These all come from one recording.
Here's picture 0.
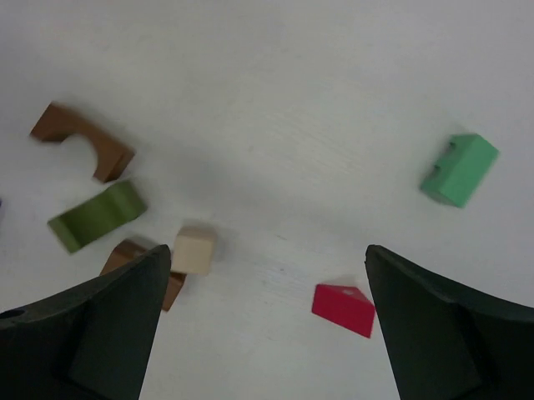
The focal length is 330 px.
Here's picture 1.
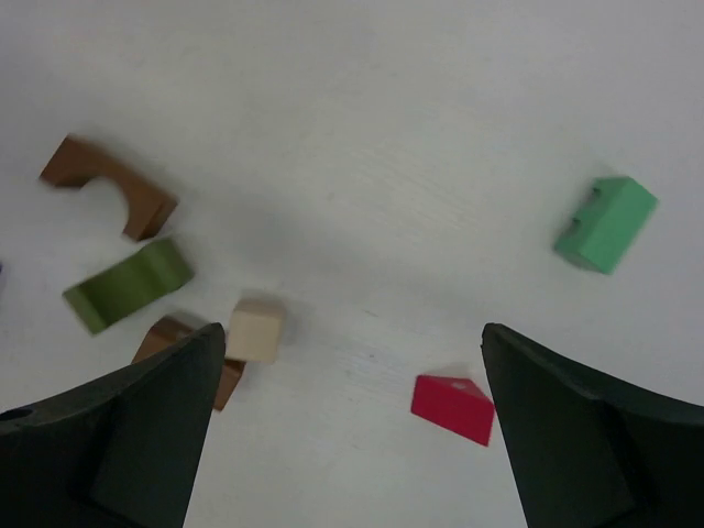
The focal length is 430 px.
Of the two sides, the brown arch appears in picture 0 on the left.
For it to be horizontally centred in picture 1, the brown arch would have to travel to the right.
